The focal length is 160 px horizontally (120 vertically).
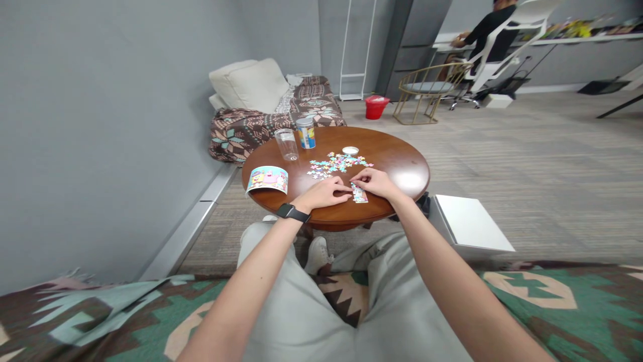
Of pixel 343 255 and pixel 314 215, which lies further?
pixel 343 255

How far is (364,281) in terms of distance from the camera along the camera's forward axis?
0.440 meters

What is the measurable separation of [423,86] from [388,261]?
218.1 cm

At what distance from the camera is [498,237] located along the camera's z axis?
713 millimetres

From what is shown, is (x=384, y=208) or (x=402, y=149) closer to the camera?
(x=384, y=208)

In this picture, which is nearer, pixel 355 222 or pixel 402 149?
pixel 355 222

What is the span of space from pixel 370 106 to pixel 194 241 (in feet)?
8.154

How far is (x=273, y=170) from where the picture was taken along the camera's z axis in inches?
16.80

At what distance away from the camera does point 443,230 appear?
75.5cm

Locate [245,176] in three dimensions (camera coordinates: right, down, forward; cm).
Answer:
(-22.0, -2.0, 47.2)

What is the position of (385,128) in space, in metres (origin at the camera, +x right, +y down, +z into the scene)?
(0.806, -0.858, 1.890)

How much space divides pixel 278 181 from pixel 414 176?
369mm

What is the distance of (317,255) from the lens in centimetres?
70.6

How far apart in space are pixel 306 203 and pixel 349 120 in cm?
227.3

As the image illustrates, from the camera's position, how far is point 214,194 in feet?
3.676

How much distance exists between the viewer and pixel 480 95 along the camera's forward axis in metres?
2.540

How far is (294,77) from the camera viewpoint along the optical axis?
2.343 meters

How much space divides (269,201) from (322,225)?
1.204ft

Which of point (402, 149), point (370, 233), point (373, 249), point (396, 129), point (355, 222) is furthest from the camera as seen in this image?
point (396, 129)

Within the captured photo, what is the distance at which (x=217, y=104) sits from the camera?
1090mm

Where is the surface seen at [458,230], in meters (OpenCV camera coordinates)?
(0.656, 0.307, 0.735)

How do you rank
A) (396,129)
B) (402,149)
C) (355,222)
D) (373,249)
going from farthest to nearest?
(396,129) → (402,149) → (373,249) → (355,222)

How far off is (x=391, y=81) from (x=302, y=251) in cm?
339.6
